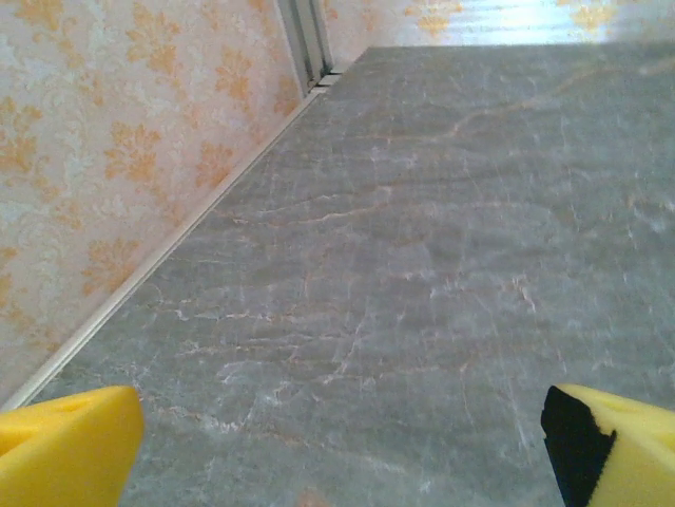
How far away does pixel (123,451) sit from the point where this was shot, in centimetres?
9 centimetres
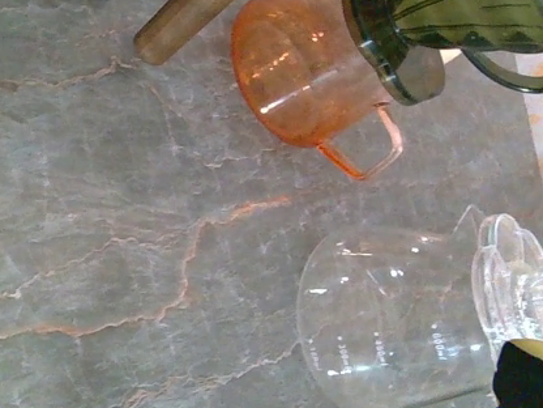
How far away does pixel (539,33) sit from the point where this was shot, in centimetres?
22 centimetres
